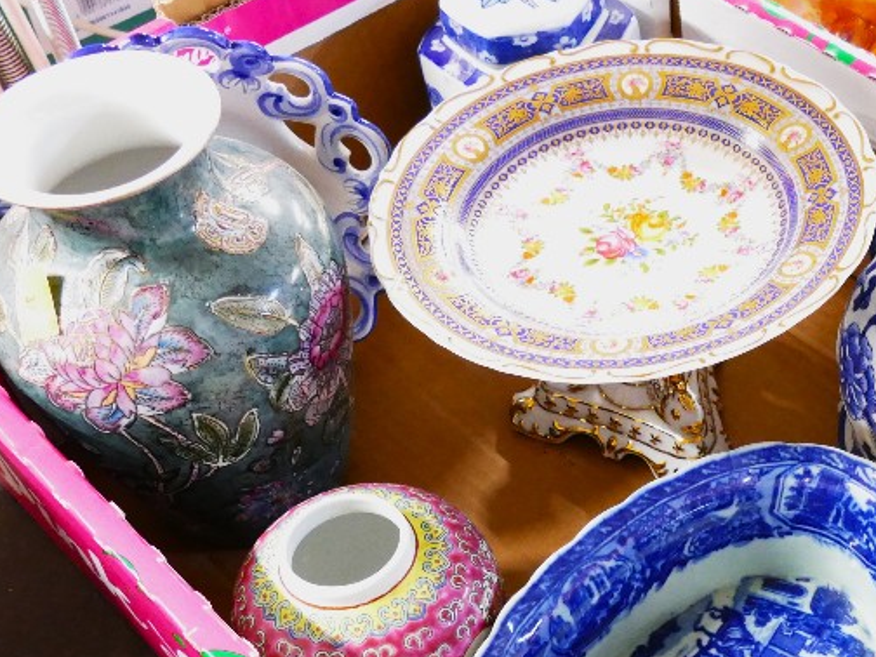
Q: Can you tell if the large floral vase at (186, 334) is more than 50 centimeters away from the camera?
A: Yes.
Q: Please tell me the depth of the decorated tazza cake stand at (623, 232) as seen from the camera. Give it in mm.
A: Depth: 824 millimeters.
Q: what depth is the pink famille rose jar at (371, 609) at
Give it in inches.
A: 28.5 inches.
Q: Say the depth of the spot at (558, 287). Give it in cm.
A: Close to 79.9 centimeters.
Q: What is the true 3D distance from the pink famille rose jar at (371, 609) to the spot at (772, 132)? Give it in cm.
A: Best guess: 27.9 centimeters.
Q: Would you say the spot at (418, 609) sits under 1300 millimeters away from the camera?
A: Yes.
